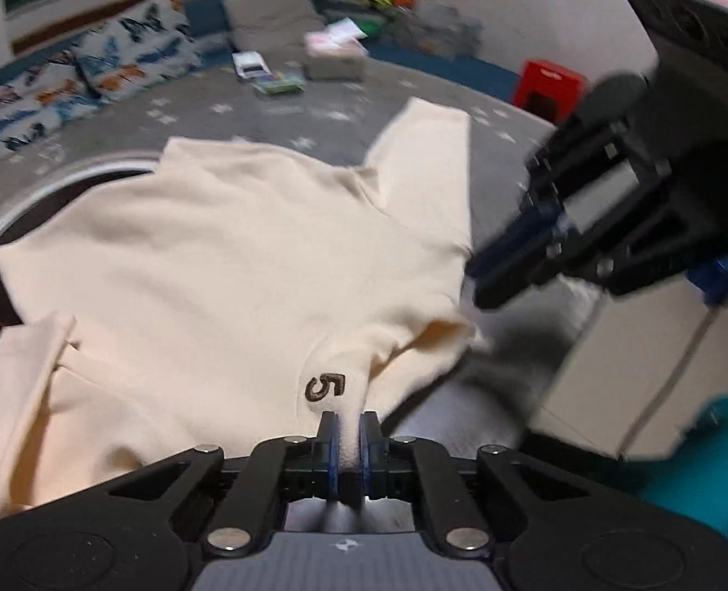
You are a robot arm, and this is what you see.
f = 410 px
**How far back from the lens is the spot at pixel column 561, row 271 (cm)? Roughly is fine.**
Approximately 16 cm.

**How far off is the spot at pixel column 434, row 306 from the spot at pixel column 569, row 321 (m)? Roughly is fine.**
Approximately 0.11 m.

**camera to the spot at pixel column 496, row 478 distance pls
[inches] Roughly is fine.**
Approximately 3 in.

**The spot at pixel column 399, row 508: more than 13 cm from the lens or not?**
Yep.

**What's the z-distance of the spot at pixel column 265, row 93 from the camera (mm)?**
Approximately 495 mm.

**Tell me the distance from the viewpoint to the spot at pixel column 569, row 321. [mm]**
Approximately 257 mm.

